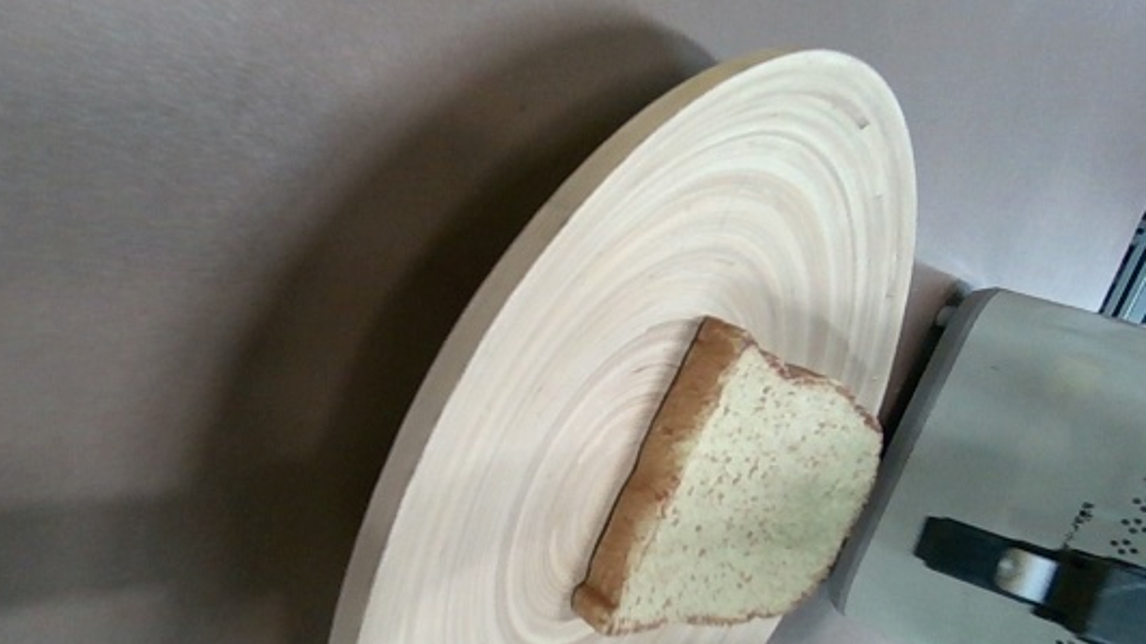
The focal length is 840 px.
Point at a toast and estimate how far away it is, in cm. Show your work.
Pixel: (739, 507)
Opposite edges: (680, 621), (803, 369)
Apparent span = √((803 − 680)² + (621 − 369)²) = 280 px
True span ≈ 10.5 cm
Depth = focal length × true span ÷ apparent span = 840 × 10.5 ÷ 280 = 31.5 cm
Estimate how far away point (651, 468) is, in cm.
28.7
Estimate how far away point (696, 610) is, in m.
0.33
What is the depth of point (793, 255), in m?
0.30
